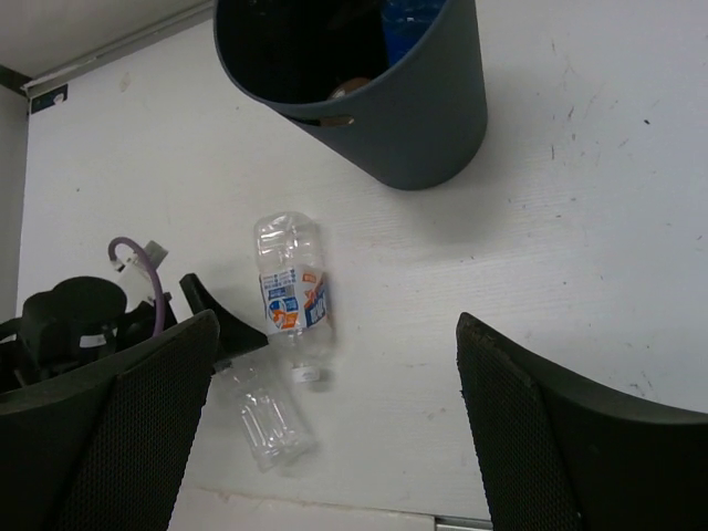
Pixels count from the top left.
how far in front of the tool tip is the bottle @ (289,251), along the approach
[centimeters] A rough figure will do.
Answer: About 26 cm along the axis.
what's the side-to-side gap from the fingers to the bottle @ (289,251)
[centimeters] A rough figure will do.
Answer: Should be 7 cm to the left.
